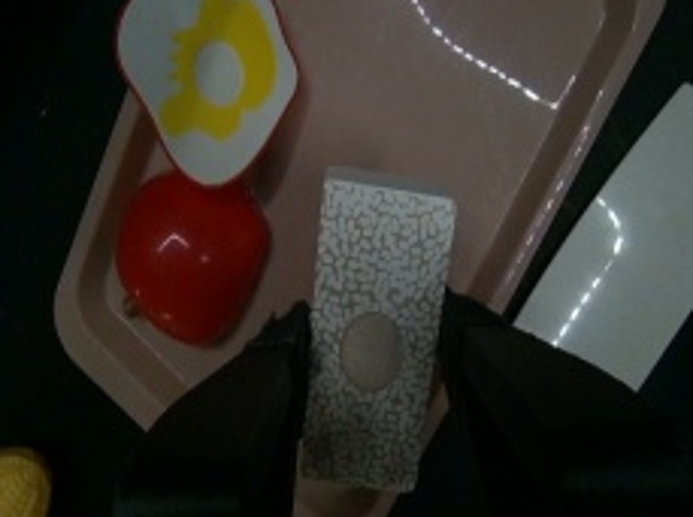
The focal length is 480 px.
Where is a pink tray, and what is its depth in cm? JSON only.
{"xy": [476, 58], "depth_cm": 19.8}
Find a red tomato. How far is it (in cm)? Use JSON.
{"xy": [189, 246], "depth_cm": 17.9}
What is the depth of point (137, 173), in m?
0.200
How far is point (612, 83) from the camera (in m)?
0.184
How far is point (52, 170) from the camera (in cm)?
21.5
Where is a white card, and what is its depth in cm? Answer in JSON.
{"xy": [633, 228], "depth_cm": 20.2}
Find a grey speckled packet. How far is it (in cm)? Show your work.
Pixel: (373, 325)
Endpoints: (313, 324), (434, 336)
Span in the image = sqrt((434 - 313)^2 + (336 - 324)^2) = 122 px
Real span: about 3.3 cm
Distance = focal length * real span / span in the image = 480 * 3.3 / 122 = 13.0 cm
